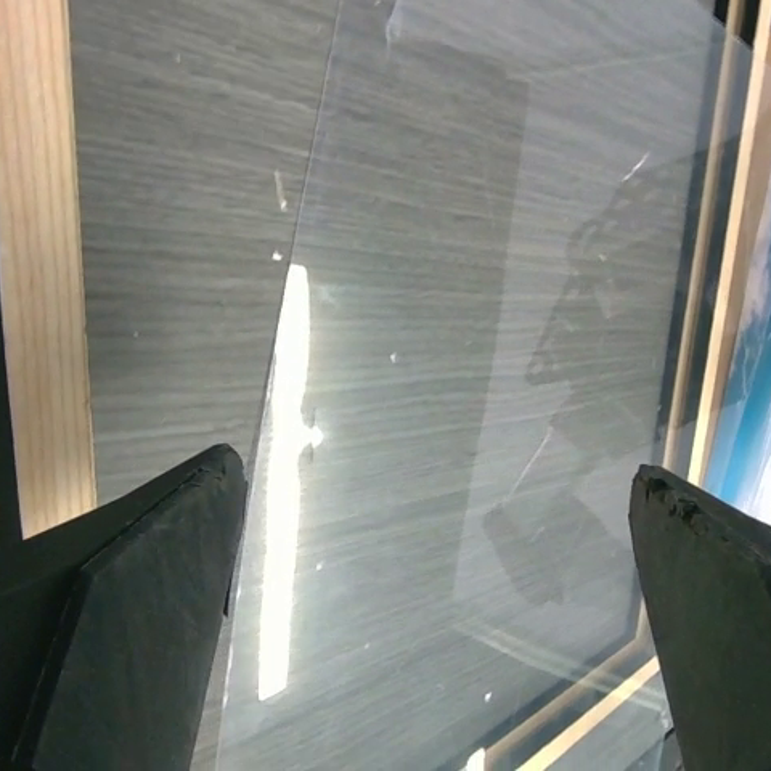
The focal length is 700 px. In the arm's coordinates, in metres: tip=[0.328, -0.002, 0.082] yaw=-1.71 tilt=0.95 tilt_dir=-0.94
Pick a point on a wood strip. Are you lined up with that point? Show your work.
Wood strip: at (26, 273)
Spot straight below the gripper: (256, 402)
Gap right in the image ≈ -0.060 m
Gap up in the image ≈ 0.043 m
Image right, in the arm's axes = (cos(yaw), sin(yaw)) = (cos(-1.71), sin(-1.71)) = (-0.139, -0.990)
Image up, in the arm's axes = (-sin(yaw), cos(yaw)) = (0.990, -0.139)
Move = gap right · image right + gap up · image up = -0.060 · (-0.139, -0.990) + 0.043 · (0.990, -0.139) = (0.051, 0.053) m
New position = tip + move = (0.328, -0.002) + (0.051, 0.053) = (0.379, 0.051) m
Distance to move = √(0.051² + 0.053²) = 0.074 m
Lined up (within 0.02 m)? 0.074 ≥ 0.02, so no
